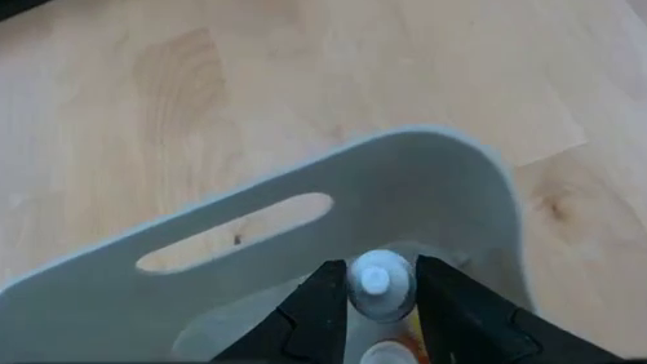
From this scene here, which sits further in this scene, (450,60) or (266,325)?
(450,60)

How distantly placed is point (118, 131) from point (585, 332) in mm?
217

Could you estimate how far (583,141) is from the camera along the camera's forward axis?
0.518 ft

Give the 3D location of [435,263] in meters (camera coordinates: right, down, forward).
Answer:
(0.027, 0.020, 0.099)

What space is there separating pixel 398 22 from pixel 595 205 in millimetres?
115

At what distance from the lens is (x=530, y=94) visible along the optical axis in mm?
169

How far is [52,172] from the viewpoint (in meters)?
0.209

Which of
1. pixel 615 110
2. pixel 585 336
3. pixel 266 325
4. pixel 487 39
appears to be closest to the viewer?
pixel 266 325

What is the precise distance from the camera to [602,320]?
0.446ft

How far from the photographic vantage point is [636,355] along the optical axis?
0.131 m

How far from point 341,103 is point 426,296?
113 mm

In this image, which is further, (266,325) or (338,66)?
(338,66)

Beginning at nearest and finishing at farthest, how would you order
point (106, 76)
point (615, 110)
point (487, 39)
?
point (615, 110) → point (487, 39) → point (106, 76)

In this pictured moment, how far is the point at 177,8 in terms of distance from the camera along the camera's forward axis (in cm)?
22.8

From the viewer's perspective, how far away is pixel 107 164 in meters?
0.203

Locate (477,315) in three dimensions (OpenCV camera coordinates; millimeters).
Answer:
(27, 23, 70)

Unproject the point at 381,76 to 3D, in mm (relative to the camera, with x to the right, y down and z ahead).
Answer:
(26, -47, 187)

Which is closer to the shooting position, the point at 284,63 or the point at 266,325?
the point at 266,325

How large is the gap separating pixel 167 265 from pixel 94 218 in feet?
0.151

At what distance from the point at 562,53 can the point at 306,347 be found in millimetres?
170

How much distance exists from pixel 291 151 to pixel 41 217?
124 mm

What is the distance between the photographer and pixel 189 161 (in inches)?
7.64

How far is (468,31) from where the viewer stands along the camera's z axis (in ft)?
0.608
